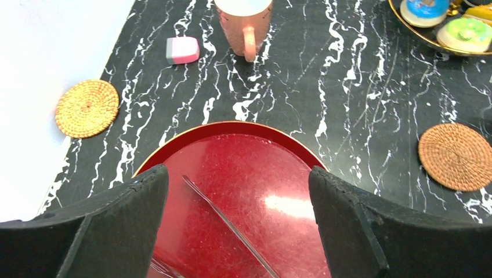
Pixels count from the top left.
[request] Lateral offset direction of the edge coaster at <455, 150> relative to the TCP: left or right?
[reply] Pretty sure it's right.
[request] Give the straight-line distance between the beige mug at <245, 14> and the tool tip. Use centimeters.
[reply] Estimated at 25.9 centimeters.
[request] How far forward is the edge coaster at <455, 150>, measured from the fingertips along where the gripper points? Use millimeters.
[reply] It's 130 millimeters.
